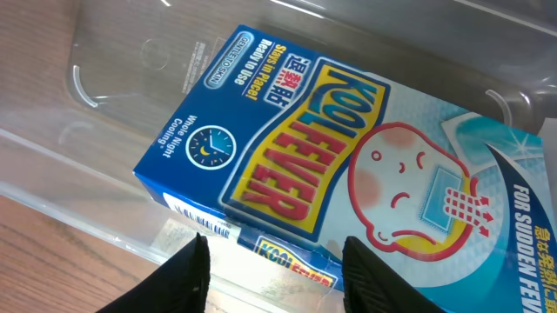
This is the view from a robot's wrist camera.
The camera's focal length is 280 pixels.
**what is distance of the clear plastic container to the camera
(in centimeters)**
19.1 cm

